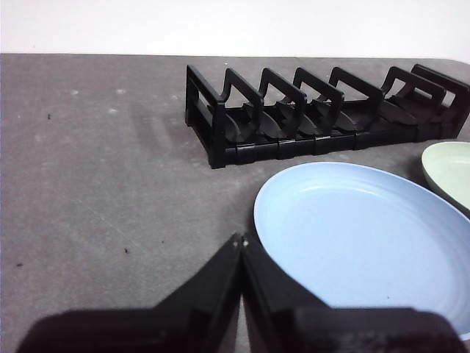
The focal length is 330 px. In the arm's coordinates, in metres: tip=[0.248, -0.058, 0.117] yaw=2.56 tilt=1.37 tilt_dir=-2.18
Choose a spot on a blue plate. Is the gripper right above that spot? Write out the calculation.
Blue plate: pixel (368, 238)
Spot straight below the gripper: below the image
Offset right in the image ≈ 0.126 m
Offset up in the image ≈ 0.126 m
Image right, in the arm's axes = (cos(yaw), sin(yaw)) = (cos(2.56), sin(2.56)) = (-0.836, 0.549)
Image up, in the arm's axes = (-sin(yaw), cos(yaw)) = (-0.549, -0.836)
Move = offset right × image right + offset up × image up = 0.126 × (-0.836, 0.549) + 0.126 × (-0.549, -0.836) = (-0.175, -0.036) m
Target = tip + move = (0.248, -0.058) + (-0.175, -0.036) = (0.073, -0.094) m
Distance to move = √((-0.175)² + (-0.036)²) = 0.179 m
Lined up (within 0.02 m)? 0.179 ≥ 0.02, so no
